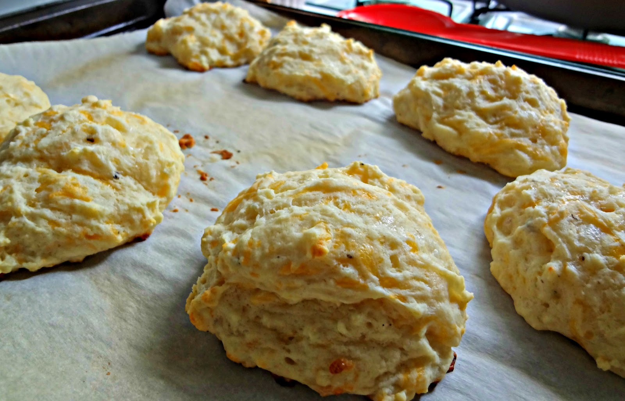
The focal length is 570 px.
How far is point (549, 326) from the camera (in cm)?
17.6
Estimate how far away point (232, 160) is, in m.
0.236
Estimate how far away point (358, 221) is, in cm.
16.5
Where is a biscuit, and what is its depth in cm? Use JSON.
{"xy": [488, 114], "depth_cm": 23.5}
